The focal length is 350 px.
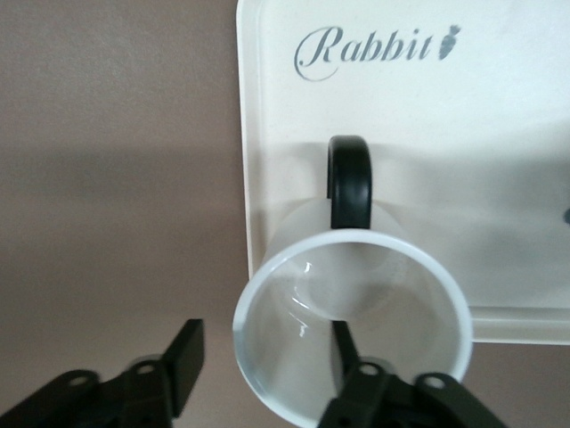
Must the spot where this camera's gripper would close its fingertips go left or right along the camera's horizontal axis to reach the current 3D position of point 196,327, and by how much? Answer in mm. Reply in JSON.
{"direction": "left", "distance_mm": 30}

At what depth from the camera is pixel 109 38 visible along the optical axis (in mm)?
198

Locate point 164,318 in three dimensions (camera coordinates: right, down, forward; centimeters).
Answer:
(-8.8, 7.2, 24.6)

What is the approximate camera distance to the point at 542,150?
0.192 m

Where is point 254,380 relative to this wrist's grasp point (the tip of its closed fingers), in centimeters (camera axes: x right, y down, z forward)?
(-0.4, 0.7, -1.8)

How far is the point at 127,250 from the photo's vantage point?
0.234 m

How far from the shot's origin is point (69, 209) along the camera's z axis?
22.9 cm

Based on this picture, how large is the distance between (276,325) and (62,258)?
16.1 centimetres

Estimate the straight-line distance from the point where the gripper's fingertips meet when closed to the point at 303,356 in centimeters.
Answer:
3.2

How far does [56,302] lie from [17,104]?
0.137 meters

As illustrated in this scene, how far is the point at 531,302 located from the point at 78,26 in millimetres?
321

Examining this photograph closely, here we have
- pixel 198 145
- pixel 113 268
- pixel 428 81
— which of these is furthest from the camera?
pixel 113 268

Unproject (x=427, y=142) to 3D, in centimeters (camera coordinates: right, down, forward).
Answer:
(8.0, -4.3, 19.5)

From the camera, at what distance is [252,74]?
0.189 m

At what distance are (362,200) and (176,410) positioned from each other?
10.2 cm

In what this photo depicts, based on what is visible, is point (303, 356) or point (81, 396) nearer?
point (81, 396)

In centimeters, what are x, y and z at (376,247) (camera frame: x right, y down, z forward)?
(5.4, 1.8, 21.1)

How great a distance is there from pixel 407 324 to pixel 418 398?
86mm

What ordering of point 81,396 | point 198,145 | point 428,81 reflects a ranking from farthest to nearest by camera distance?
point 198,145 > point 428,81 > point 81,396

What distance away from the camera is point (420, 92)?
0.189 metres

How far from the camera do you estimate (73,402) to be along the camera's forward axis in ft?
0.323

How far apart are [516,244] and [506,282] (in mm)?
25

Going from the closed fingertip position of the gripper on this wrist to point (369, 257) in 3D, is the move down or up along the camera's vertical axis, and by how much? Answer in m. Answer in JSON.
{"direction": "up", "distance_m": 0.038}

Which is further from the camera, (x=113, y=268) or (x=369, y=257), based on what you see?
(x=113, y=268)

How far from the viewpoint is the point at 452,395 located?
0.098 metres

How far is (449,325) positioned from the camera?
0.475 ft
